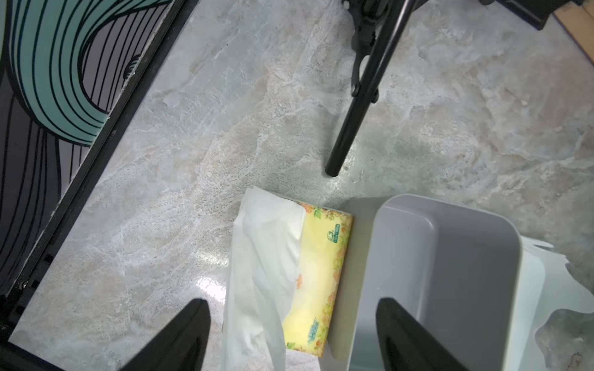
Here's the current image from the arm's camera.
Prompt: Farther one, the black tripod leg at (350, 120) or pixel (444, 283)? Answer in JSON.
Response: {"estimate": "pixel (444, 283)"}

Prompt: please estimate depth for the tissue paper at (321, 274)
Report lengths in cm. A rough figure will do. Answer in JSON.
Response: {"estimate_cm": 18}

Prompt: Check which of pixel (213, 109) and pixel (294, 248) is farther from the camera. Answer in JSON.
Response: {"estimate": "pixel (213, 109)"}

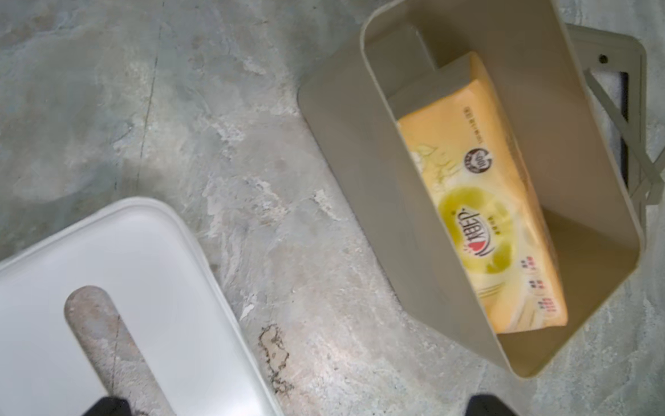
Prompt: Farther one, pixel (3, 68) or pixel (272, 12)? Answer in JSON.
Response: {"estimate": "pixel (272, 12)"}

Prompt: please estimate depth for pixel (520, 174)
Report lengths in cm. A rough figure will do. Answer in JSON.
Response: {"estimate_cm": 20}

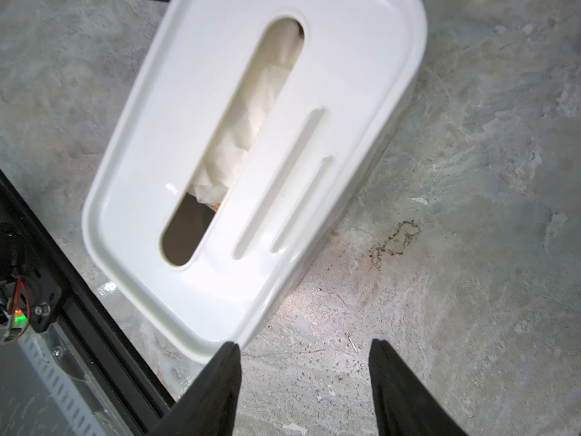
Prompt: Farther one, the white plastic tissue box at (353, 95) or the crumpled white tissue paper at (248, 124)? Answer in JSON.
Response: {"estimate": "crumpled white tissue paper"}

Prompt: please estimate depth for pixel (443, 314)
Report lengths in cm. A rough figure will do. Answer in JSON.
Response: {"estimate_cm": 17}

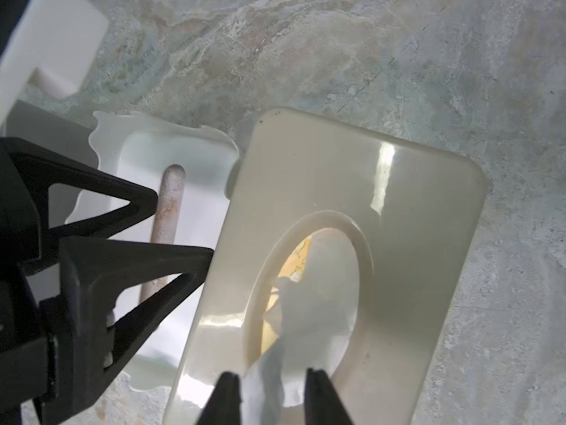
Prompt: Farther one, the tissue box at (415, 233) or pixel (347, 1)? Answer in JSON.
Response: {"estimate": "pixel (347, 1)"}

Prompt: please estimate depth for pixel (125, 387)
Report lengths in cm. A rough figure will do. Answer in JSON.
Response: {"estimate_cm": 27}

